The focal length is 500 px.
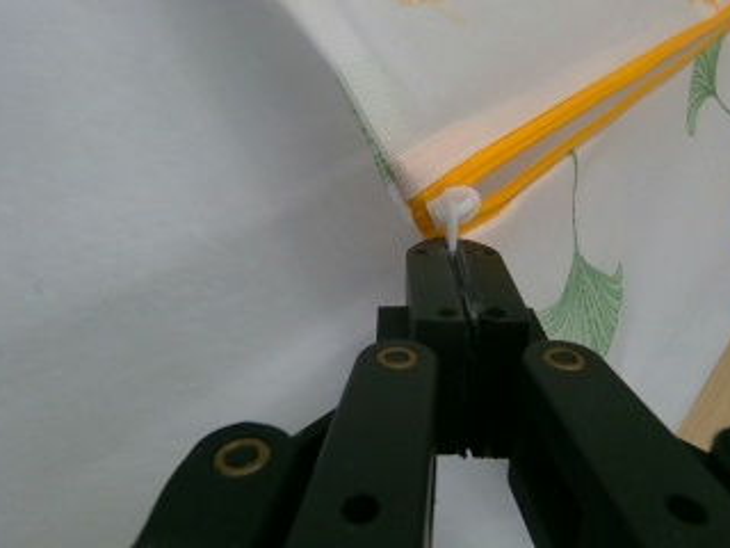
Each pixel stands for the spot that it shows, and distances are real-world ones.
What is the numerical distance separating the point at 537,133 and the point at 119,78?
0.137 m

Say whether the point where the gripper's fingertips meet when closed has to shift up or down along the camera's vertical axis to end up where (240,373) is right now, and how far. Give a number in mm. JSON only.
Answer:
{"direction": "down", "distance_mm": 24}

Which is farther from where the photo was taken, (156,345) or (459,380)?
(156,345)

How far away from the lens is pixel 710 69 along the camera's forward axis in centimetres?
23.9

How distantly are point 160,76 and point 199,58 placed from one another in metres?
0.013

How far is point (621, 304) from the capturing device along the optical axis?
7.36 inches

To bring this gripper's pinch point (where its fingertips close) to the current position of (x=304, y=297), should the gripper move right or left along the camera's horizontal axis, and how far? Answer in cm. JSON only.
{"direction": "left", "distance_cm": 3.4}

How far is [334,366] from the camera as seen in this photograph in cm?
13.9

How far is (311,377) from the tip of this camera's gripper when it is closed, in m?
0.049

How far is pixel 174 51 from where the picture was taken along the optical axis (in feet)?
0.474

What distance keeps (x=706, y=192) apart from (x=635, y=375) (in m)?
0.102

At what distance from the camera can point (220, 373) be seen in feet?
0.423

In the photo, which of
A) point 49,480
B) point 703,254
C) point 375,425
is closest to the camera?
point 375,425

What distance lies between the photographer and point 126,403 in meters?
0.121

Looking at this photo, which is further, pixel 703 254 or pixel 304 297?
pixel 703 254

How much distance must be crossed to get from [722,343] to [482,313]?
192 millimetres

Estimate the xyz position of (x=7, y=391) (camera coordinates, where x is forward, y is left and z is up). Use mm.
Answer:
(114, 78, -26)

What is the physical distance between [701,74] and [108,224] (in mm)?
271

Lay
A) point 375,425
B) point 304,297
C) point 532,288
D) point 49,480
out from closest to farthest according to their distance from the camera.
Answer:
point 375,425 → point 49,480 → point 304,297 → point 532,288

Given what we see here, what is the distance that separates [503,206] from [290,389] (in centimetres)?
9.6

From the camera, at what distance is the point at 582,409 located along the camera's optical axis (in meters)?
0.061

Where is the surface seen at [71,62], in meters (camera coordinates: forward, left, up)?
(0.134, 0.076, 0.055)

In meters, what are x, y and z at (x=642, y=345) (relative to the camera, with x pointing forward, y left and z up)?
(0.190, -0.111, -0.029)

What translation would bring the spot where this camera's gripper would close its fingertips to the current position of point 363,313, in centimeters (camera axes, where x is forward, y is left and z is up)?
(3.5, 1.8, -1.0)

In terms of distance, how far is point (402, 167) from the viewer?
0.468 feet

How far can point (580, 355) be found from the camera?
7.3 centimetres
